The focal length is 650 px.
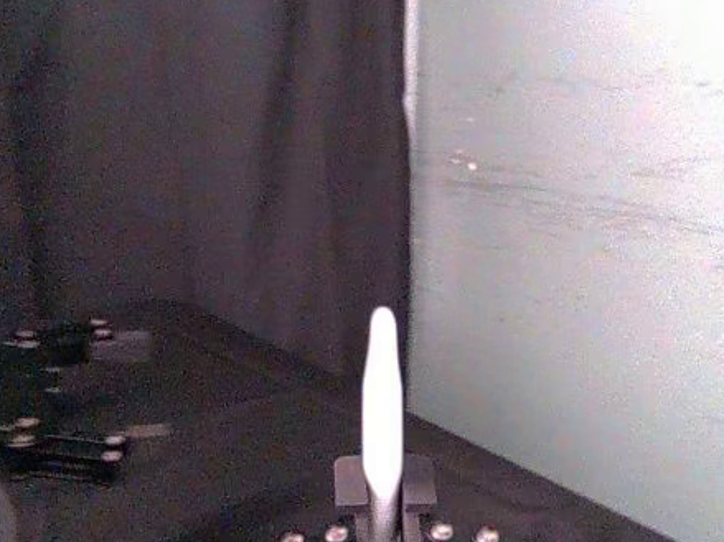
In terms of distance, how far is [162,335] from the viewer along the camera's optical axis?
0.745m

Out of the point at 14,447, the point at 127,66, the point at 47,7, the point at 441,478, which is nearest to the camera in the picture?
the point at 14,447

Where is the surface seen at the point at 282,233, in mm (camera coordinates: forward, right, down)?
(896, -110, -53)

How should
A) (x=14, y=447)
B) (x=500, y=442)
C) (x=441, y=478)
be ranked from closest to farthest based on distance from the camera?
(x=14, y=447)
(x=441, y=478)
(x=500, y=442)

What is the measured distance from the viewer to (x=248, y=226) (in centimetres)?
88.0

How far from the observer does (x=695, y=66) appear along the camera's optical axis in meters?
0.635

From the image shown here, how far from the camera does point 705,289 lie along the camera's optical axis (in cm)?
66.9

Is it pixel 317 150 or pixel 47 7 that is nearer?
pixel 47 7

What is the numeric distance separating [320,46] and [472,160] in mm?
248

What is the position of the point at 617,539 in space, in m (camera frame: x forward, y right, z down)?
(0.415, 0.157, 0.166)

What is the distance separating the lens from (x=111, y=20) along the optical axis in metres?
0.726

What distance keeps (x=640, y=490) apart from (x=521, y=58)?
51.7cm

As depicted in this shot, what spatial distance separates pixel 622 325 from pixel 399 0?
1.615 feet

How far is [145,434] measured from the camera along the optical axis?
1.093ft

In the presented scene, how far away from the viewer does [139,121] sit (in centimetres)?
77.9

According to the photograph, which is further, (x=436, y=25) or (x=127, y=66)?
(x=436, y=25)

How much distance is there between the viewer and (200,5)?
767 mm

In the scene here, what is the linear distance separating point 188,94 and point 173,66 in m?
0.038

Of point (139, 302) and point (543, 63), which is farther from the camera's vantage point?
point (139, 302)

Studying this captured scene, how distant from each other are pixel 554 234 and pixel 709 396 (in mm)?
234

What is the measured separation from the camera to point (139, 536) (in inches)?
16.17

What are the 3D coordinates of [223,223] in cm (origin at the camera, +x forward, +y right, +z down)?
(86.9, -18.7, -6.5)

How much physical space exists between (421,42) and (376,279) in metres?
0.331
